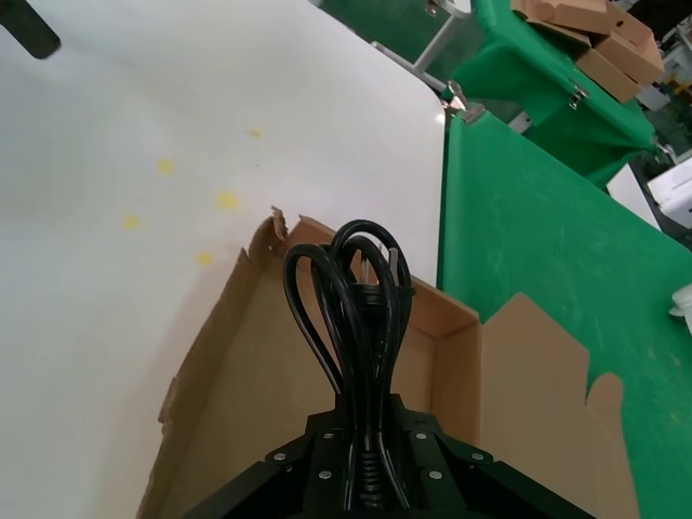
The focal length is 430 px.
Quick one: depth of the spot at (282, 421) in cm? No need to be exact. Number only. 28
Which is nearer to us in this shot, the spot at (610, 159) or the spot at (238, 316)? spot at (238, 316)
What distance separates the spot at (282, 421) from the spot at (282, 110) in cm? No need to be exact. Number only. 29
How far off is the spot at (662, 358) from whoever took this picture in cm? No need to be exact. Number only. 51
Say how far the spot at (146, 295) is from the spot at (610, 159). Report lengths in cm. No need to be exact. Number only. 120
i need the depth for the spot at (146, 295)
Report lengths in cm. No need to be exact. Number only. 27
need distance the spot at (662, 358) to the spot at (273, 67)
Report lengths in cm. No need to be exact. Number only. 57
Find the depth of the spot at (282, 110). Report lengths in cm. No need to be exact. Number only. 42
